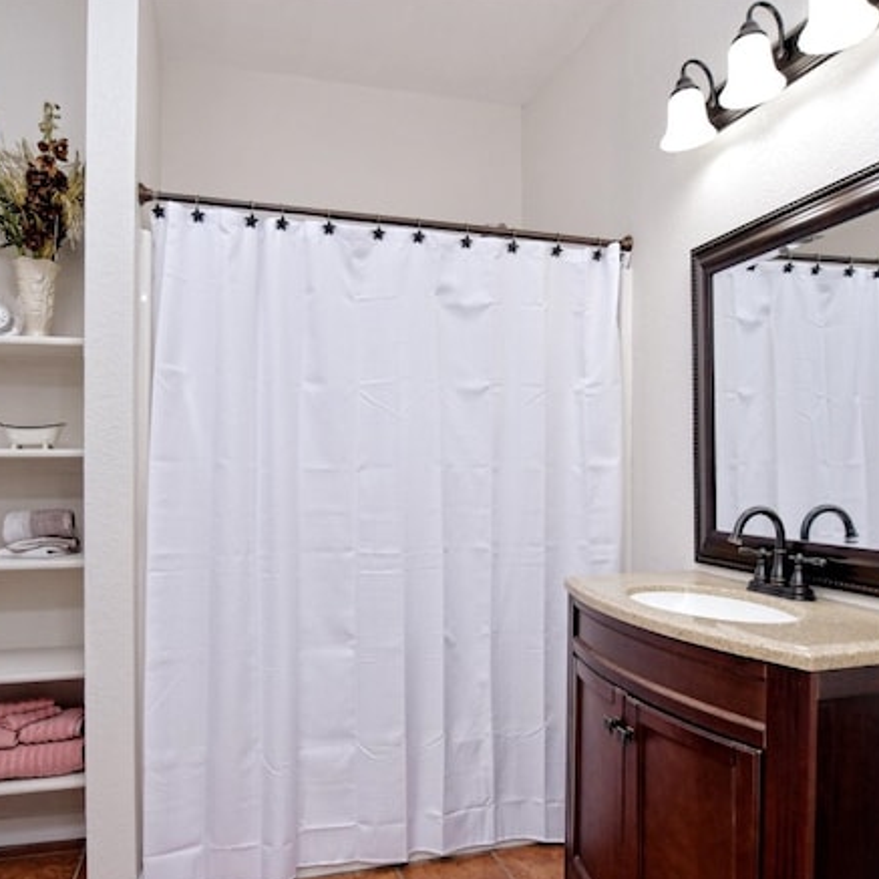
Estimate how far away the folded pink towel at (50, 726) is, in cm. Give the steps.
Opposite edges: (17, 734), (83, 721)
Real size: about 21.1 cm
Apparent size = sqrt((83 - 17)^2 + (734 - 721)^2) = 67 px
Focal length: about 630 px
Depth = focal length * real size / apparent size = 630 * 21.1 / 67 = 198.4 cm
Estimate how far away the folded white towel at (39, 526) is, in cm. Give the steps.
Opposite edges: (1, 529), (76, 521)
Real size: about 24.7 cm
Apparent size = sqrt((76 - 1)^2 + (529 - 521)^2) = 75 px
Depth = focal length * real size / apparent size = 630 * 24.7 / 75 = 207.5 cm
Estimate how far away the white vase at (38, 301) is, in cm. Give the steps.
Opposite edges: (36, 258), (27, 335)
Real size: about 24.2 cm
Apparent size = sqrt((36 - 27)^2 + (335 - 258)^2) = 78 px
Depth = focal length * real size / apparent size = 630 * 24.2 / 78 = 195.5 cm
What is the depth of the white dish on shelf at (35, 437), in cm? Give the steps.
Opposite edges: (0, 425), (64, 425)
Real size: about 21.0 cm
Apparent size = 64 - 0 = 64 px
Depth = focal length * real size / apparent size = 630 * 21.0 / 64 = 206.7 cm
